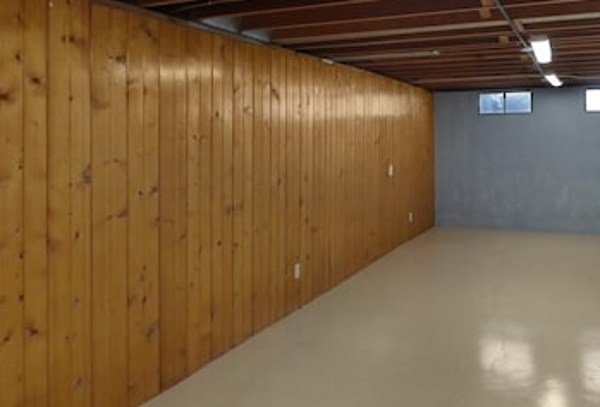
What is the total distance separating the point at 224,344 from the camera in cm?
394

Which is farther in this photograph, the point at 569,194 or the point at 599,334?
the point at 569,194

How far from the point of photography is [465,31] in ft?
13.0

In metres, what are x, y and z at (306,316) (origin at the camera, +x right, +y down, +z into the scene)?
(0.08, 0.92, 4.66)

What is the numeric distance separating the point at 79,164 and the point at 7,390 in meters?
1.02

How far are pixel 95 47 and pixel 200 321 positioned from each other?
69.7 inches

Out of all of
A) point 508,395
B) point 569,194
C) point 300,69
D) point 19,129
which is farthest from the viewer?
point 569,194

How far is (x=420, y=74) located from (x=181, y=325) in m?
4.30

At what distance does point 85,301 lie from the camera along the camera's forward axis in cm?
295

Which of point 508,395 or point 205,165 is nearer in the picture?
point 508,395

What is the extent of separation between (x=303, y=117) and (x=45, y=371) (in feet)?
9.14

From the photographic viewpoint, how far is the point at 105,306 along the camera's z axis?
10.0 ft

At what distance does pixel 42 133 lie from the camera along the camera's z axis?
2.67 m

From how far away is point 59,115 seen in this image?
2.74 metres

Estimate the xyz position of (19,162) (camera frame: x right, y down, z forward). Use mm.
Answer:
(-1174, -184, 2589)

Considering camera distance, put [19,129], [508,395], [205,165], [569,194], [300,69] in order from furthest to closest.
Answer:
[569,194], [300,69], [205,165], [508,395], [19,129]

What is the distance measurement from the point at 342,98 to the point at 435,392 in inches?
127

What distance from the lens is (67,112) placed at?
9.12ft

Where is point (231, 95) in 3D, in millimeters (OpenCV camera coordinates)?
(-450, -743, 3889)

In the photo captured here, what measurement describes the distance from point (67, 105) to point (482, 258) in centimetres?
511

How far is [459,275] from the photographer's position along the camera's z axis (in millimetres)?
5792

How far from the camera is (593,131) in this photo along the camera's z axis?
765 cm

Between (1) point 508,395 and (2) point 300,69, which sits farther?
(2) point 300,69
